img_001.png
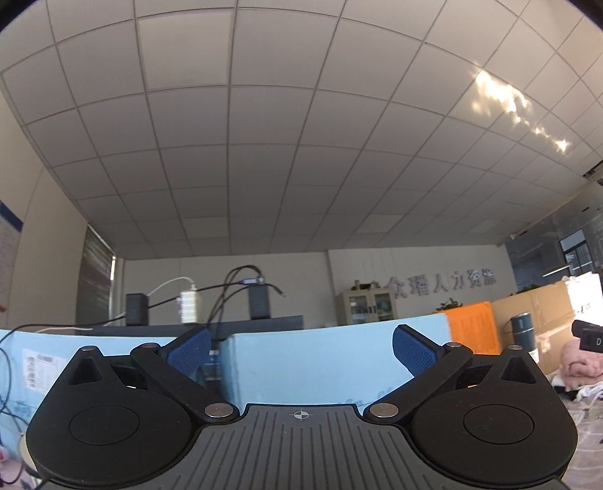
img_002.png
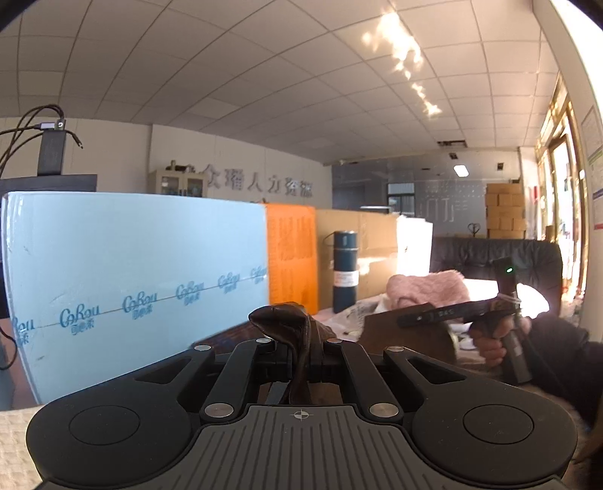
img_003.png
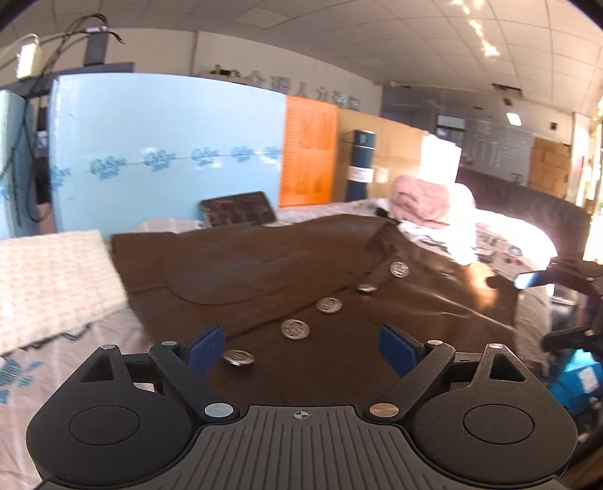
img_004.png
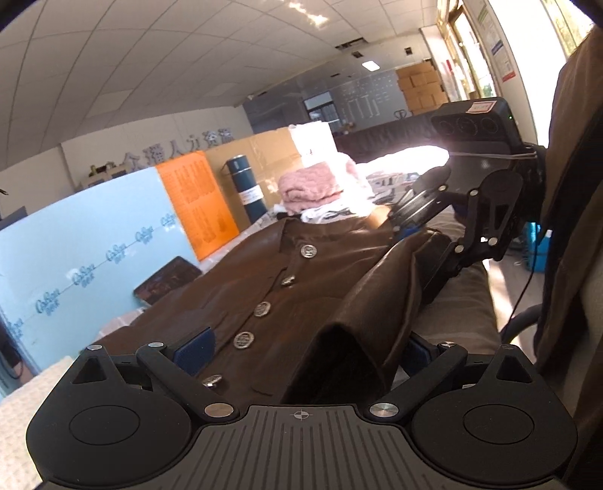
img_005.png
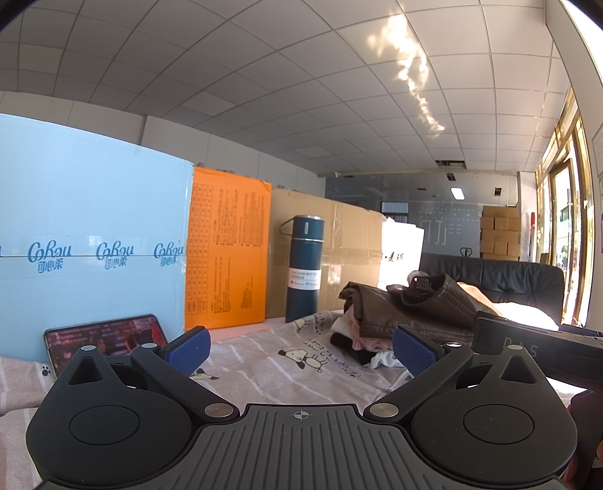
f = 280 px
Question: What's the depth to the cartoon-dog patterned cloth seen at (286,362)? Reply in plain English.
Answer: Roughly 0.31m.

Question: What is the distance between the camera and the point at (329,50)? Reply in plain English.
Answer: About 1.95m.

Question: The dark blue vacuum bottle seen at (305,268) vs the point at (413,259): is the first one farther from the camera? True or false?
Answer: false

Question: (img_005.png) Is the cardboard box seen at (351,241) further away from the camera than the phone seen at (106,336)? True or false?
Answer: true

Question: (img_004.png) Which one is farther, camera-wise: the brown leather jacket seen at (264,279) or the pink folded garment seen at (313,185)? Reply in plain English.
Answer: That's the pink folded garment.

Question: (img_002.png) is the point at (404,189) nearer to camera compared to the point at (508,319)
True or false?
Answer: false

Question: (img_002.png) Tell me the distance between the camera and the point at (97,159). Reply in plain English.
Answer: Looks like 2.80m.

